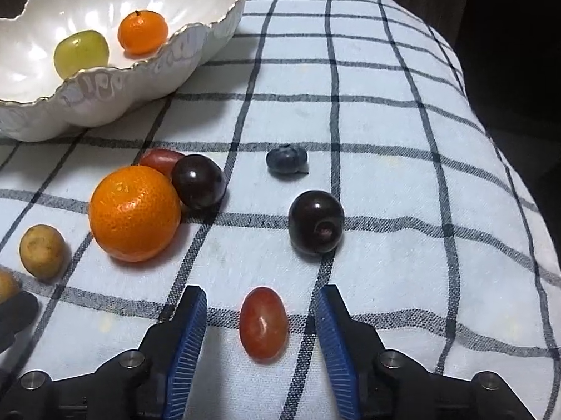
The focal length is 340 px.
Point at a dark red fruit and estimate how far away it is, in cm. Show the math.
Pixel: (263, 314)
Opposite edges: (239, 324), (288, 324)
Size in the image = 288 - 239 = 49 px
Actual size ≈ 1.9 cm
Distance from the camera = focal length · actual size / size in the image = 340 · 1.9 / 49 = 13.2 cm
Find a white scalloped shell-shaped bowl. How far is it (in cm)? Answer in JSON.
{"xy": [6, 89], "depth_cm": 24.9}
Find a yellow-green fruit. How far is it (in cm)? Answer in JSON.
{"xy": [81, 51], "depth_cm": 21.8}
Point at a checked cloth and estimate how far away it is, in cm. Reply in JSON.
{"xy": [445, 256], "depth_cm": 13.9}
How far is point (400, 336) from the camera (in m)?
0.12
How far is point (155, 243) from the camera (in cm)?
14.3
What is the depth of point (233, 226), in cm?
16.6
